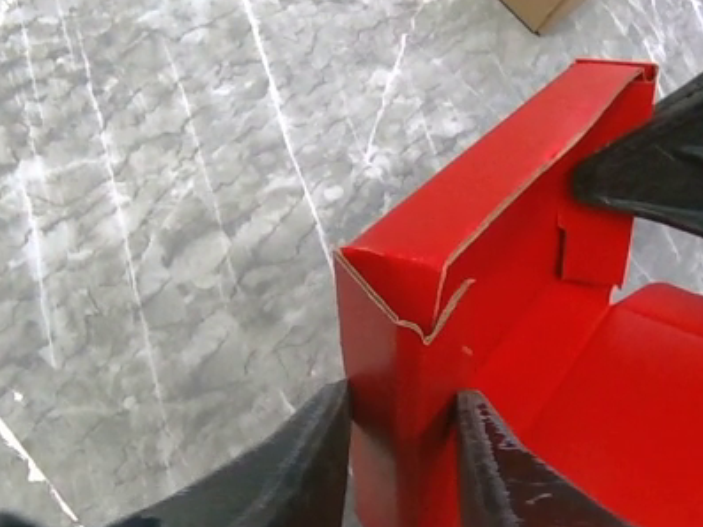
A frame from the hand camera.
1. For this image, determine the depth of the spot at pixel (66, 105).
That's 27.3 centimeters.
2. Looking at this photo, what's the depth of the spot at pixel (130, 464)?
Looks like 22.0 centimeters.
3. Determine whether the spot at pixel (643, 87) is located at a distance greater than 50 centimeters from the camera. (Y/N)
N
